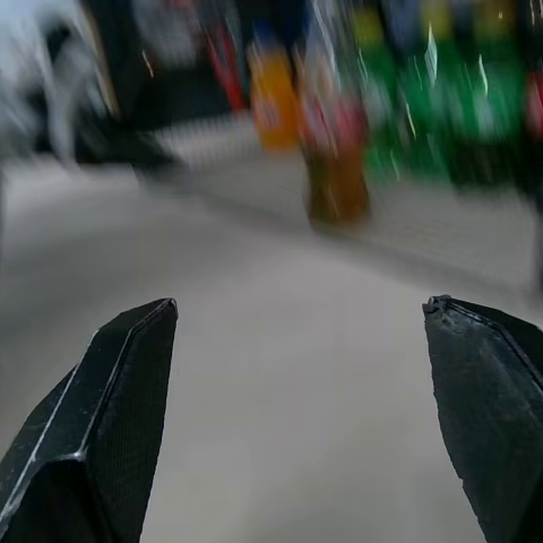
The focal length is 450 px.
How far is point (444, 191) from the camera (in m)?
0.423
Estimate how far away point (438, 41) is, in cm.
40.1
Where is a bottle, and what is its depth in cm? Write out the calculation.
Location: (273, 87)
Edges: (252, 87), (292, 85)
Size in pixels = sqrt((292 - 252)^2 + (87 - 85)^2) = 40 px
True size: about 5.5 cm
Distance from the camera = focal length * true size / size in pixels = 450 * 5.5 / 40 = 61.9 cm
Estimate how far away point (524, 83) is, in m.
0.355
